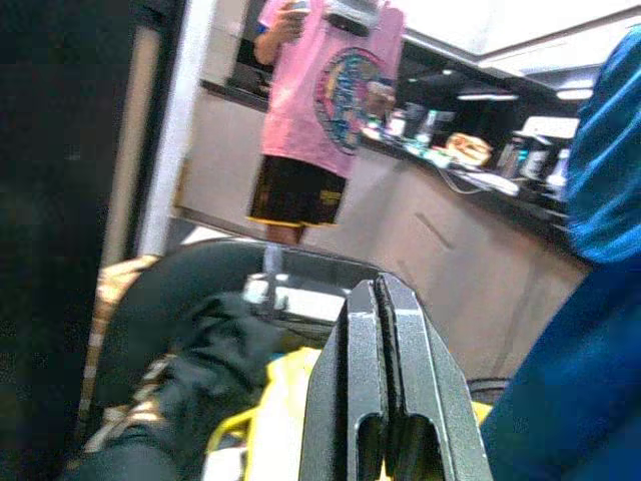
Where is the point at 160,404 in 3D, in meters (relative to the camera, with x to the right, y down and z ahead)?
(-0.111, 0.114, 0.278)

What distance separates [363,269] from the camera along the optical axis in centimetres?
50.3

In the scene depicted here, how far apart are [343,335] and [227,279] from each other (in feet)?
1.167

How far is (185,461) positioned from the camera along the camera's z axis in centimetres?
27.9

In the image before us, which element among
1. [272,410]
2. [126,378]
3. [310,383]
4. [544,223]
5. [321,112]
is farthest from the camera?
[321,112]

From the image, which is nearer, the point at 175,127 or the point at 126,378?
the point at 126,378

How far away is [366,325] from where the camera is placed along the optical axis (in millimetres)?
84

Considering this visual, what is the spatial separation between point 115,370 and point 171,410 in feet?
0.462

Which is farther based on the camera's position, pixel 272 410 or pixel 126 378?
pixel 126 378

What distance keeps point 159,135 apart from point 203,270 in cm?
60.0

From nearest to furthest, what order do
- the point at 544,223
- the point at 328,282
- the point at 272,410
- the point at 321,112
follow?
the point at 272,410, the point at 328,282, the point at 544,223, the point at 321,112

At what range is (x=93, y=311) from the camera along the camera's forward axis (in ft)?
1.119

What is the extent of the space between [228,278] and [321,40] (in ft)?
2.940

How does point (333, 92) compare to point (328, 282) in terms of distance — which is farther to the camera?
point (333, 92)

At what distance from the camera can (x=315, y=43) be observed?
43.19 inches

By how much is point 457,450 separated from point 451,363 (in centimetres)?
1.7

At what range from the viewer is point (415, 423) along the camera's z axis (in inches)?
2.60

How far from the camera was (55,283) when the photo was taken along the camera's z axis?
10.45 inches

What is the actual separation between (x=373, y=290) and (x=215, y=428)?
27.1 cm

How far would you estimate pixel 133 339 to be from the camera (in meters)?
0.394

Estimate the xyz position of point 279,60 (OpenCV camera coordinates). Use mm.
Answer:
(-114, -517, 1149)

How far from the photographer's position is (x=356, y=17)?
3.479 ft

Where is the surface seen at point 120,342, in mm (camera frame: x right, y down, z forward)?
(-195, 100, 391)
